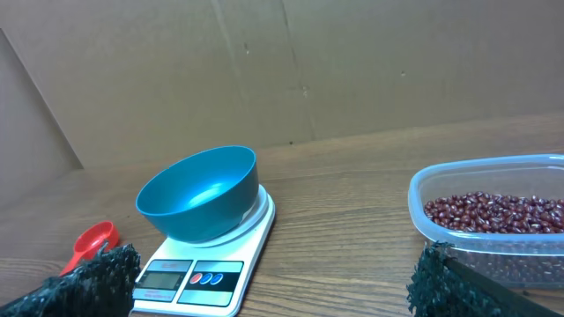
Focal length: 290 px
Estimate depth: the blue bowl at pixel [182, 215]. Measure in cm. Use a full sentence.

The z-distance from the camera to the blue bowl at pixel [182, 215] is 31.5 centimetres.

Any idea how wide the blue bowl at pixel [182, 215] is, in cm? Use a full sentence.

The real width of the blue bowl at pixel [182, 215] is roughly 13.7 centimetres.

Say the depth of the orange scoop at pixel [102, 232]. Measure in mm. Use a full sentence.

In camera coordinates, the orange scoop at pixel [102, 232] has a depth of 490 millimetres.

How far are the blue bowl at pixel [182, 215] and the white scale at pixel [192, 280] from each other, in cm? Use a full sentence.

The estimated distance from the white scale at pixel [192, 280] to the blue bowl at pixel [182, 215] is 8.3 centimetres.

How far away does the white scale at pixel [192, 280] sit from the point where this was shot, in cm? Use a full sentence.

Measured from the camera, the white scale at pixel [192, 280] is 33.4 centimetres away.

